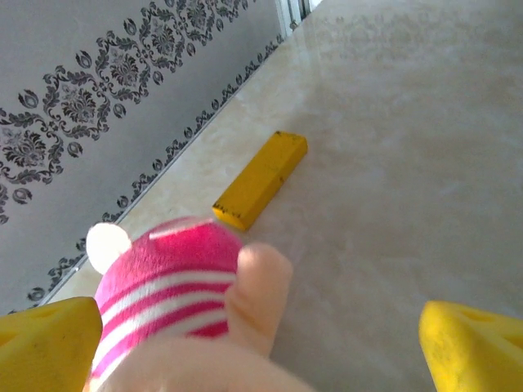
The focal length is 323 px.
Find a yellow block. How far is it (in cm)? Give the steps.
Position in the image: (261, 179)
Opposite edges: (246, 166), (278, 191)
Size in pixels = √((278 - 246)² + (191 - 166)²) = 41 px
Physical size ≈ 3.2 cm
Depth = focal length · physical size / size in pixels = 323 · 3.2 / 41 = 25.2 cm
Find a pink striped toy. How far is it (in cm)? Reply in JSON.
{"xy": [164, 278], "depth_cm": 14.1}
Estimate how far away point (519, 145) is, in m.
0.216
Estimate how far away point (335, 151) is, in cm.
26.1
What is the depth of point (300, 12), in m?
0.492
